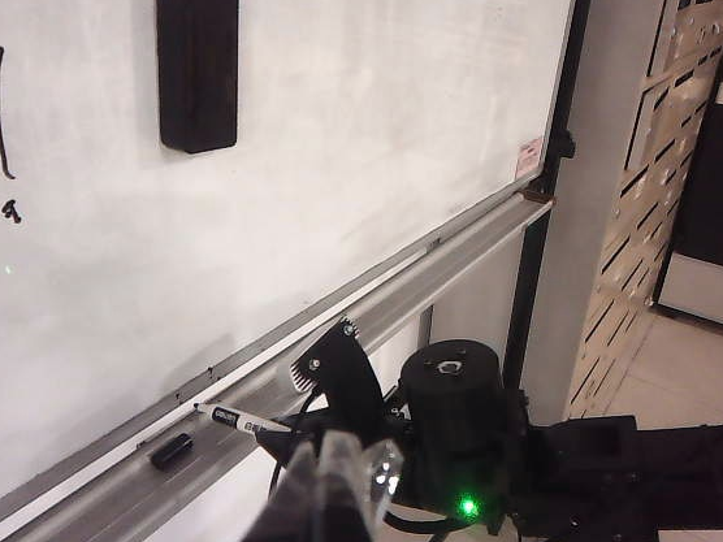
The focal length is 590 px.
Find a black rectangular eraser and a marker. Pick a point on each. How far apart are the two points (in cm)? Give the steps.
Black rectangular eraser: pixel (197, 55), depth ≈ 39.6 cm
Marker: pixel (234, 419), depth ≈ 50.5 cm
Difference across the image ≈ 27.8 cm
Depth difference = 50.5 - 39.6 = 10.9 cm
Distance = √(difference across the image² + depth difference²) = √(27.8² + 10.9²) = 29.9 cm
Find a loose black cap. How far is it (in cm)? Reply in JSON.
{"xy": [170, 449], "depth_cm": 49.4}
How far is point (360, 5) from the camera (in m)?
0.556
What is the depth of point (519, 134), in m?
1.030
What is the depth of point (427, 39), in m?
0.672
